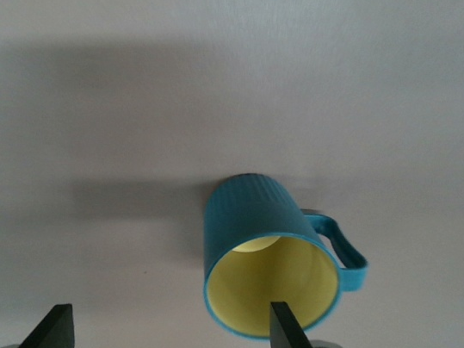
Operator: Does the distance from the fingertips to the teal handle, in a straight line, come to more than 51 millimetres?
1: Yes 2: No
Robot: 1
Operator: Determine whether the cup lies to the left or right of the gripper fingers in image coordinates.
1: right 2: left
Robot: 1
